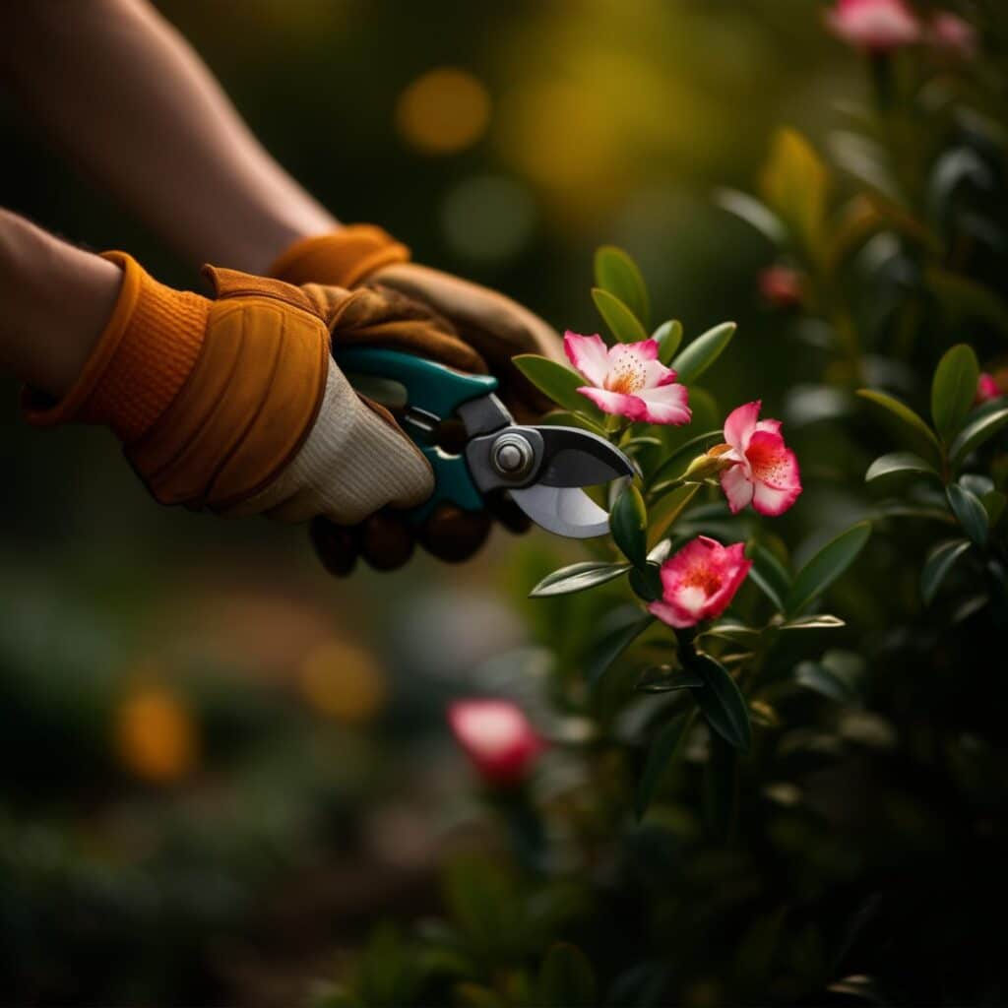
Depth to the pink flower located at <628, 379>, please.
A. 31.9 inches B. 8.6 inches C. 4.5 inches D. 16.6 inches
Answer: A
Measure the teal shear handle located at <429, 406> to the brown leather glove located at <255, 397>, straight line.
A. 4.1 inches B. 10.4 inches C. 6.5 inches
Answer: A
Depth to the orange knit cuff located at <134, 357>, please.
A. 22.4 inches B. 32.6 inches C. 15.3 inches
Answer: B
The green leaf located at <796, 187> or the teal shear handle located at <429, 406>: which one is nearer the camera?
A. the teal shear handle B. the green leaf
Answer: A
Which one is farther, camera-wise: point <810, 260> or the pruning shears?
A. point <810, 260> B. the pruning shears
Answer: A
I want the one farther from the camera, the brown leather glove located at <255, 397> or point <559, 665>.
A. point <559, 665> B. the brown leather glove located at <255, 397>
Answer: A
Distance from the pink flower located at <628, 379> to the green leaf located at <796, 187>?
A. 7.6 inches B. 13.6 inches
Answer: B
